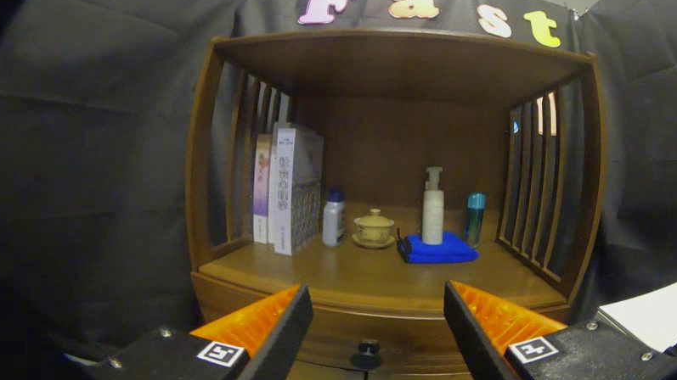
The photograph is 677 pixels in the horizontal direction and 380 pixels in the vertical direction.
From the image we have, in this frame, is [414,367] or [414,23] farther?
[414,23]

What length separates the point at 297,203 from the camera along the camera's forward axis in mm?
487

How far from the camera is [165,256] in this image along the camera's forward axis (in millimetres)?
800

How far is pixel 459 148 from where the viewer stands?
23.04 inches

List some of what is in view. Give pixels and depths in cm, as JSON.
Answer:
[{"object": "folded cloth", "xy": [442, 248], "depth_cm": 47.7}, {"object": "countertop", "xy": [367, 281], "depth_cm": 39.2}, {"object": "closed drawer", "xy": [375, 337], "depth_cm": 30.2}]

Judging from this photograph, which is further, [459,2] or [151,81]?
[459,2]

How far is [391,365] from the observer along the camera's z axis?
0.987ft

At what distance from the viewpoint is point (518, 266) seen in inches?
15.72

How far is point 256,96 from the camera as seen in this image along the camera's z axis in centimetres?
47.4

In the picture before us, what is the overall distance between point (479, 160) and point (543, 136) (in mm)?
205

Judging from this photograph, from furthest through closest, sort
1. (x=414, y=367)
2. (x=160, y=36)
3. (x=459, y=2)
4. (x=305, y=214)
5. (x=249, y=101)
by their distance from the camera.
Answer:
(x=459, y=2), (x=160, y=36), (x=305, y=214), (x=249, y=101), (x=414, y=367)

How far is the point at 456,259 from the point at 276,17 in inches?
50.76

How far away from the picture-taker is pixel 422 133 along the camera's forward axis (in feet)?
1.970

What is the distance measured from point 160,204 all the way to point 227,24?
0.931 metres

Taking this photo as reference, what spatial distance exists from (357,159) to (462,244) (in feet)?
1.047

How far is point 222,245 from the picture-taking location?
435 millimetres

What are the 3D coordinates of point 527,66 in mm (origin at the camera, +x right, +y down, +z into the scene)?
(260, -195, 284)

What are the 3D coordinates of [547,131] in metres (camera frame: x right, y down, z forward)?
(0.350, -0.109, 0.363)
